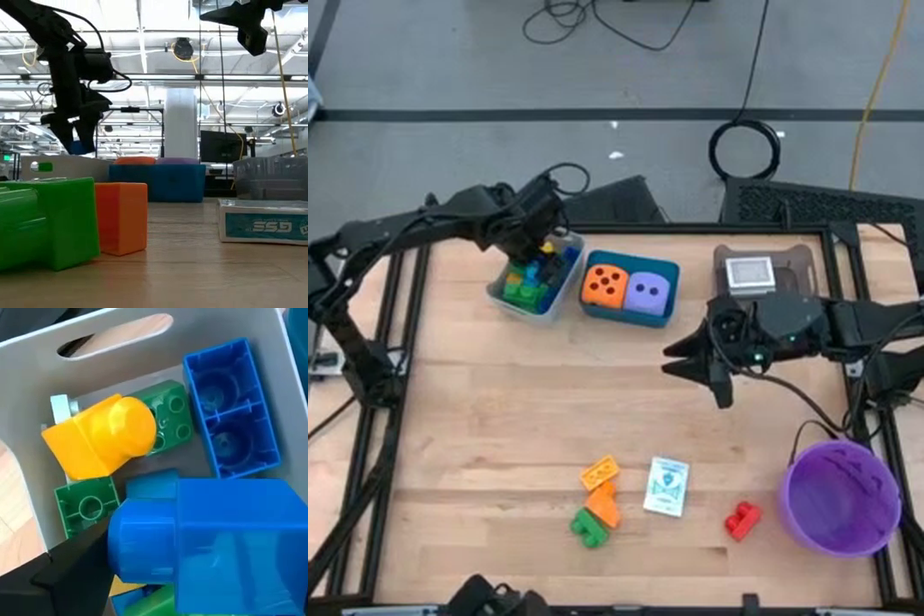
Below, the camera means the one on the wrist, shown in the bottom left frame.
Input: Estimate the straight-line distance from the gripper tips to the blue brick @ column 224, row 544.
Output: 3 cm.
